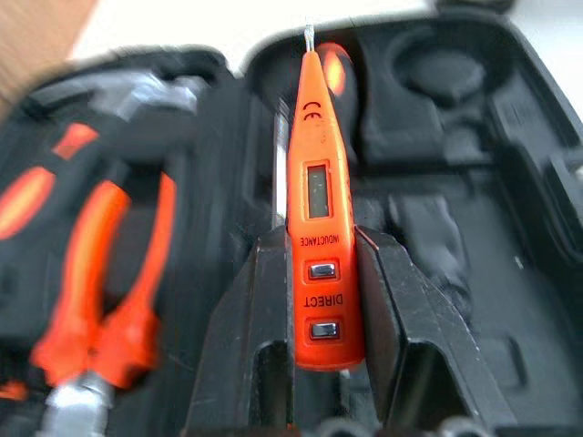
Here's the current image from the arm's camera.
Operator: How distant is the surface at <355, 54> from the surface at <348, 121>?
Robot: approximately 5.2 cm
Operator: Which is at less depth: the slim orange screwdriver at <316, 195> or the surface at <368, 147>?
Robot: the slim orange screwdriver at <316, 195>
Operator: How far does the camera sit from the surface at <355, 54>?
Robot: approximately 19.3 cm
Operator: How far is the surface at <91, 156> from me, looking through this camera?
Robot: approximately 18.2 cm
